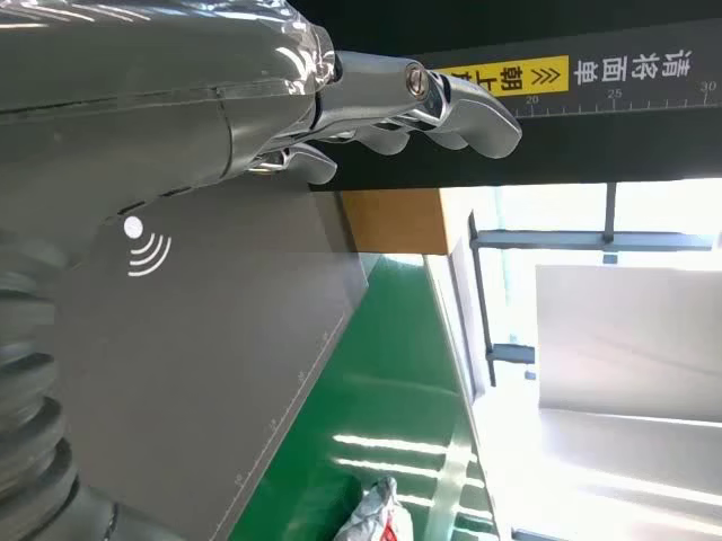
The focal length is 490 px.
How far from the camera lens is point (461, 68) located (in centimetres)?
31.9

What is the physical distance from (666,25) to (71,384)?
35.9 centimetres

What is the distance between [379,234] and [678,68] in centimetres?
31.4

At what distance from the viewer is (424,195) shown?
1.589ft

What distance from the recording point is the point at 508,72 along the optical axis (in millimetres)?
307

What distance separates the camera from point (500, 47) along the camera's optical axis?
300mm

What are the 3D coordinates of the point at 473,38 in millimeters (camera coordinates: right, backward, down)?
(71, -304, -147)

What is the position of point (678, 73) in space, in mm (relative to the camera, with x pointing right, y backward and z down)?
(183, -267, -113)

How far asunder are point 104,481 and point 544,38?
347 millimetres

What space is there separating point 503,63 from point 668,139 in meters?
0.113

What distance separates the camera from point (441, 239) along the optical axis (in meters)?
0.504

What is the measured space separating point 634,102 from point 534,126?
62 millimetres

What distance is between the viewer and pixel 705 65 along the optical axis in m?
0.259

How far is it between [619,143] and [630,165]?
0.68 inches

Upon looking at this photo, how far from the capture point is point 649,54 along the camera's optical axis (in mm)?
268

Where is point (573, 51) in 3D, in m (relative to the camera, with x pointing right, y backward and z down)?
(0.127, -0.283, -0.132)

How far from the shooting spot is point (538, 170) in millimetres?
341

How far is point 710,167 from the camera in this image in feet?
0.949
